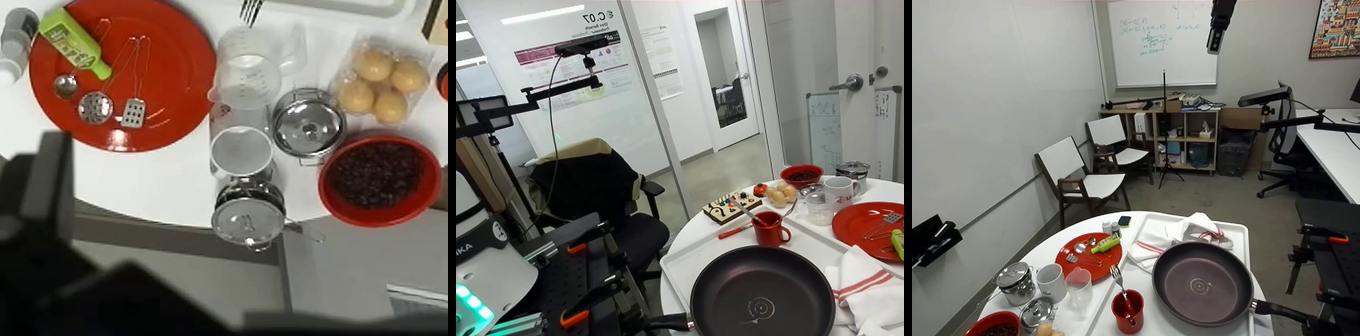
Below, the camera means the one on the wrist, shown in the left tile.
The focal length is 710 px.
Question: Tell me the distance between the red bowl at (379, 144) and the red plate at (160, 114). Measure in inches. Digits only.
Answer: 11.5

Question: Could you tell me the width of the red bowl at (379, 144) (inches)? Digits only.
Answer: 6.2

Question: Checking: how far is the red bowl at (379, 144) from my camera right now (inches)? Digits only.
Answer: 36.8

